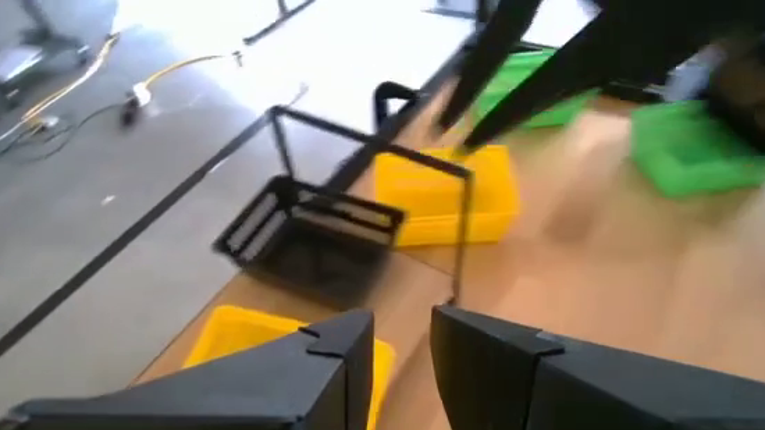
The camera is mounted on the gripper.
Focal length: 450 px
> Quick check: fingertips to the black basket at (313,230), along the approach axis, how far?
The fingertips would come level with the black basket at (313,230) after a forward move of 39.5 centimeters.
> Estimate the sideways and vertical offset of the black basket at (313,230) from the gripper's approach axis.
The sideways and vertical offset from the gripper's axis to the black basket at (313,230) is 6.1 centimeters left and 9.5 centimeters down.
